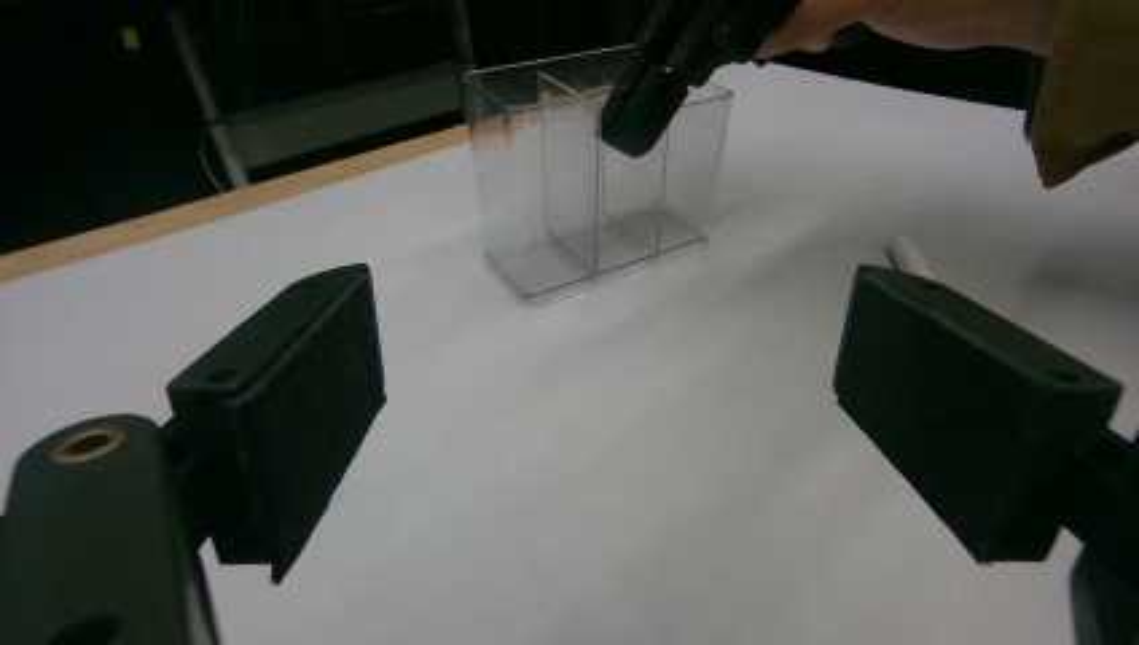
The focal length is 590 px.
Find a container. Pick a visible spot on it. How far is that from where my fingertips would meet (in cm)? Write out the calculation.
Where the fingertips would meet: pixel (595, 297), depth ≈ 10.8 cm
Container: pixel (586, 208), depth ≈ 31.0 cm
Ahead = object depth - fingertip depth = 31.0 - 10.8 = 20.2 cm
Right of the fingertips ≈ 0.4 cm
Down from the fingertips ≈ -5.6 cm
Distance = √(ahead² + right² + down²) = √(20.2² + 0.4² + (-5.6)²) = 21.0 cm
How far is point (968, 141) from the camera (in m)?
0.481
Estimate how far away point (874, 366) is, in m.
0.093
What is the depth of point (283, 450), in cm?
7.1
